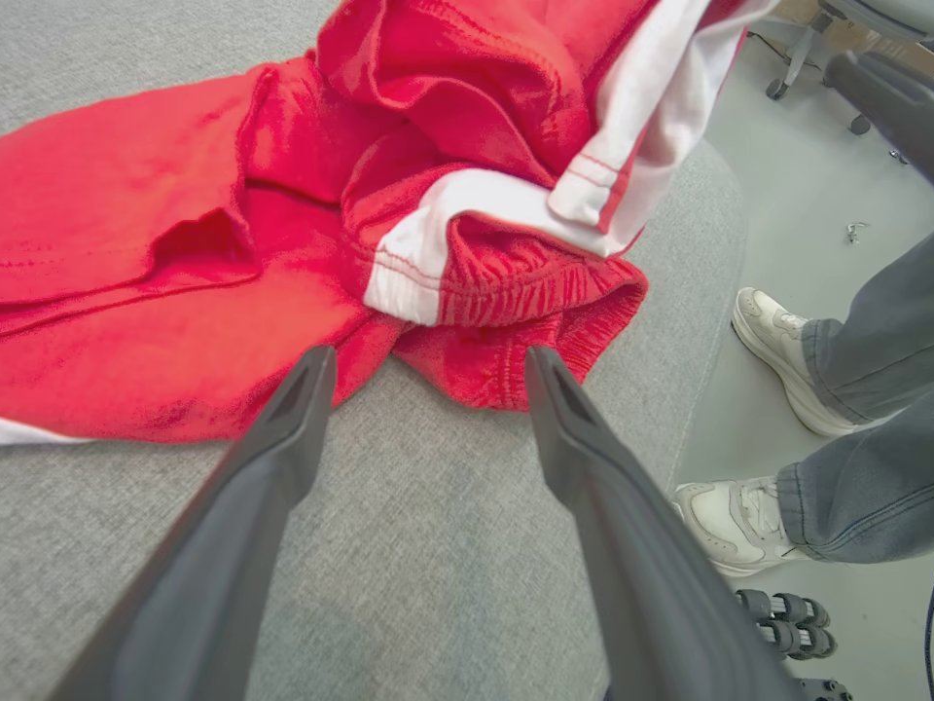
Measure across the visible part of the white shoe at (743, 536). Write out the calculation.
Physical size ≈ 10.8 cm
Edge pixels: (720, 481), (758, 570)
Apparent size = √((758 - 720)² + (570 - 481)²) = 97 px
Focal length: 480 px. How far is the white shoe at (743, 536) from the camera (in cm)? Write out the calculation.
Depth = focal length · physical size / apparent size = 480 · 10.8 / 97 = 53.4 cm
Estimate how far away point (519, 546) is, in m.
0.157
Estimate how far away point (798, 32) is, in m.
1.753
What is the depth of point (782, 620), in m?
0.342
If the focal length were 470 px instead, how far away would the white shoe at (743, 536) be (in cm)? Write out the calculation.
Depth = focal length · physical size / apparent size = 470 · 10.8 / 97 = 52.3 cm
